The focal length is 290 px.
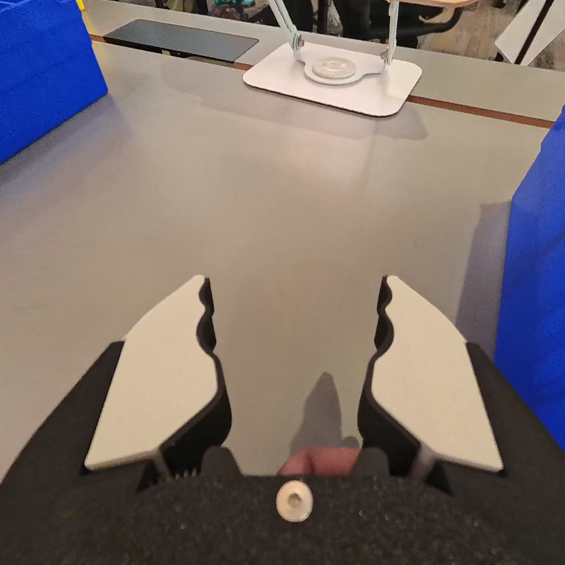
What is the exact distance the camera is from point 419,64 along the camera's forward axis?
0.454 m

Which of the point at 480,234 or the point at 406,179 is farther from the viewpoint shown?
the point at 406,179

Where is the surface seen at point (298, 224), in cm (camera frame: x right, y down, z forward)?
(1.5, -5.3, 27.2)

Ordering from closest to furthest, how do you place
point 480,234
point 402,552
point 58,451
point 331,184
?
point 402,552 → point 58,451 → point 480,234 → point 331,184

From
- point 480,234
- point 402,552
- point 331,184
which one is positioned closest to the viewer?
point 402,552

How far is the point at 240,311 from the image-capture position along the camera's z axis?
8.74 inches

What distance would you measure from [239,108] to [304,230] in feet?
0.753

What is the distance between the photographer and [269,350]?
20.3 centimetres

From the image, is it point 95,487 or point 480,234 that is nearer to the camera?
point 95,487

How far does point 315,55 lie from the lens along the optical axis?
46.3 centimetres

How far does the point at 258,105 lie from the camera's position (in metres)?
0.396

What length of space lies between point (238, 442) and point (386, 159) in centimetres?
30.7

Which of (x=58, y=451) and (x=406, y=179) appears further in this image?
(x=406, y=179)

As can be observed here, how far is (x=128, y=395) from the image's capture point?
7.2 centimetres

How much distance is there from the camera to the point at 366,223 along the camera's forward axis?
0.268 m

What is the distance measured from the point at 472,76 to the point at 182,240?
1.560ft

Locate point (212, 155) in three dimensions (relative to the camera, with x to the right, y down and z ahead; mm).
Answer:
(-76, -139, 337)

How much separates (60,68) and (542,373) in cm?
51.5

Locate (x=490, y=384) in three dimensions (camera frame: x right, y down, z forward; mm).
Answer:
(53, 26, 71)

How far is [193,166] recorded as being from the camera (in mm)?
327

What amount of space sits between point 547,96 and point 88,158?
22.83 inches

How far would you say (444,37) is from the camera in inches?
93.22

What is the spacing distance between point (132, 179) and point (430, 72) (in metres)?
0.441
